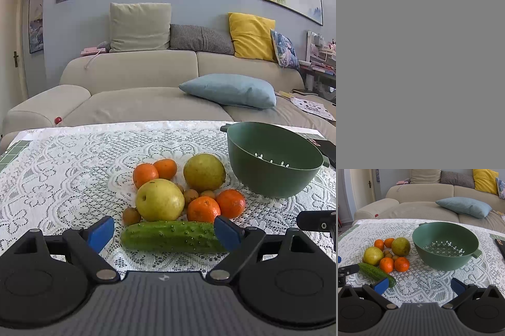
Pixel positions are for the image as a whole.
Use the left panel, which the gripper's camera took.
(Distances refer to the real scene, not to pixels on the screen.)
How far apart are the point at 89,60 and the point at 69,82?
0.21m

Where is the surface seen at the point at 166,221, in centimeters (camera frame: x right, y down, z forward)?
(-0.2, 6.3, 22.1)

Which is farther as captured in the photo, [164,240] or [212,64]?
[212,64]

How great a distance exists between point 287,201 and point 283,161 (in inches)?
5.00

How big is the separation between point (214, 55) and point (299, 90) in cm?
77.2

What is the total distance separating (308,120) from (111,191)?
96.2 centimetres

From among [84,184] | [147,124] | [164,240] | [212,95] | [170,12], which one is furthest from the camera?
[170,12]

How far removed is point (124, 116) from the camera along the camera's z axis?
674 millimetres

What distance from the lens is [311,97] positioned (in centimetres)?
108.6

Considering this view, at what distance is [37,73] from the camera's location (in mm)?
2037

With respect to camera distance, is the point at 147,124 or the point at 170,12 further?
the point at 170,12

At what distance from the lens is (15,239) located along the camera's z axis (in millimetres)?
213

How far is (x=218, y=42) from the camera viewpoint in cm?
117.2

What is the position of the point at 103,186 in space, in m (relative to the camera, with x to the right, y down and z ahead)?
(-0.115, 0.033, 0.333)

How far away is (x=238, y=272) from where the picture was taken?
2.39 inches

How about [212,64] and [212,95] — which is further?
[212,64]

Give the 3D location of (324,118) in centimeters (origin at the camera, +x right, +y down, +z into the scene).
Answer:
(93.4, -29.9, 83.8)

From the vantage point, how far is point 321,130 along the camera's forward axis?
2.347 feet

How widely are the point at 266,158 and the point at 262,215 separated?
18.6 cm

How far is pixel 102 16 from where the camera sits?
1.08 meters

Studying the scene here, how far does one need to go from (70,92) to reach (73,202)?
94.2 centimetres

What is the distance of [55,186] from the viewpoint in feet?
1.08

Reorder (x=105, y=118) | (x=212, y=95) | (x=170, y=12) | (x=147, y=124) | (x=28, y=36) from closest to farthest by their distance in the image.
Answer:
(x=147, y=124) < (x=105, y=118) < (x=212, y=95) < (x=170, y=12) < (x=28, y=36)
